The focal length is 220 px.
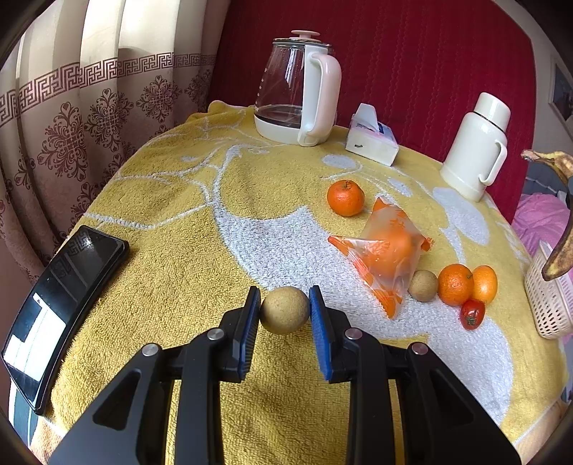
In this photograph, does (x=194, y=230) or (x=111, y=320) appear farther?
(x=194, y=230)

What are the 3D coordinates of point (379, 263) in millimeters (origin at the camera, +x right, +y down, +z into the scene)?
(69, 20, 149)

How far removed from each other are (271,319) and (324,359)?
0.141ft

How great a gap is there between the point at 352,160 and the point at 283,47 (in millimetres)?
224

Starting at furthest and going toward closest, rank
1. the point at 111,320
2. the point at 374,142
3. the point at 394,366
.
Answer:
the point at 374,142 > the point at 111,320 > the point at 394,366

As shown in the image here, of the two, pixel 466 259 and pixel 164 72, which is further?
pixel 164 72

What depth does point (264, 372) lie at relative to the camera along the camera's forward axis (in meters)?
0.109

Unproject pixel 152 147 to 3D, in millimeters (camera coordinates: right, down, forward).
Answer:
(-190, -127, 257)

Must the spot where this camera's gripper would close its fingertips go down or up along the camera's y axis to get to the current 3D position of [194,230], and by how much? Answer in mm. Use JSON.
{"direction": "up", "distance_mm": 40}

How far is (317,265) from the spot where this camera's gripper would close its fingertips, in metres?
0.052

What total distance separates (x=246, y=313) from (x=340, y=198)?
0.156 m

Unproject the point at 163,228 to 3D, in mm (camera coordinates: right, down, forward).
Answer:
(-108, -7, 175)

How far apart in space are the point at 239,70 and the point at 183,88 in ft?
1.024

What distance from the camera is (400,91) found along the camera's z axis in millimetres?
678

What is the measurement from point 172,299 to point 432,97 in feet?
3.602

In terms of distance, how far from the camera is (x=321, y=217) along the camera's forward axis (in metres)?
0.216

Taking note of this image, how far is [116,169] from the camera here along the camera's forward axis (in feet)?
1.283

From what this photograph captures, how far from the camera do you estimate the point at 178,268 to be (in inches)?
5.86

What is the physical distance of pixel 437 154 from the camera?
0.769 m

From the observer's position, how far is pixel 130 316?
112mm

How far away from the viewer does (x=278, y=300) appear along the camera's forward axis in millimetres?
110

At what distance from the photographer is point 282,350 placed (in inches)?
4.80

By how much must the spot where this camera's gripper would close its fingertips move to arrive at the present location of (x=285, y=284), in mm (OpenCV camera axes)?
(1, 1, 27)

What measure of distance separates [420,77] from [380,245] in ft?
3.214

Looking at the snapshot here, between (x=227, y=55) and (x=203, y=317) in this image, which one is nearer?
(x=203, y=317)

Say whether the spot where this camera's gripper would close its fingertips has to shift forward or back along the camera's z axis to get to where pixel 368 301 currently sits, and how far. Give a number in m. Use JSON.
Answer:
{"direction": "forward", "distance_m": 0.025}

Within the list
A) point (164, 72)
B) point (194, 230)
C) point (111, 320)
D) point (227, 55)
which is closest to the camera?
point (111, 320)
